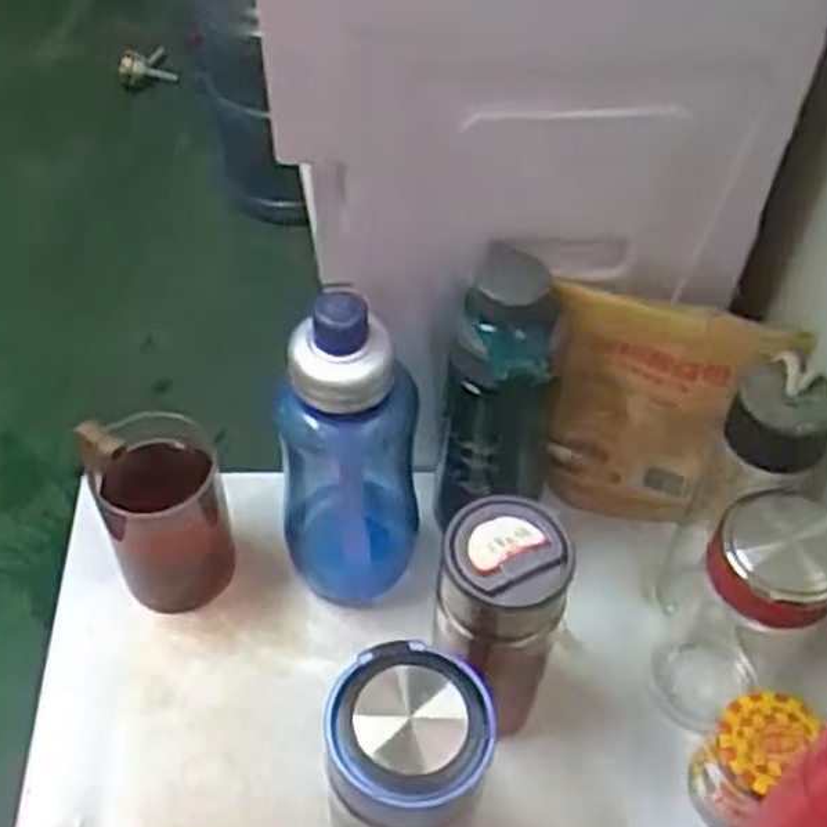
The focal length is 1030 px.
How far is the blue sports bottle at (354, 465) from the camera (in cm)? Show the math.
Opposite edges: (346, 287), (346, 606)
Physical size ≈ 19.2 cm
Size in the image = 606 - 287 = 319 px
Depth = focal length * physical size / size in the image = 1030 * 19.2 / 319 = 62.0 cm
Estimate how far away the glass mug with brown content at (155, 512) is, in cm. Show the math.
Opposite edges: (138, 413), (188, 612)
Physical size ≈ 13.4 cm
Size in the image = sqrt((188 - 138)^2 + (612 - 413)^2) = 205 px
Depth = focal length * physical size / size in the image = 1030 * 13.4 / 205 = 67.3 cm
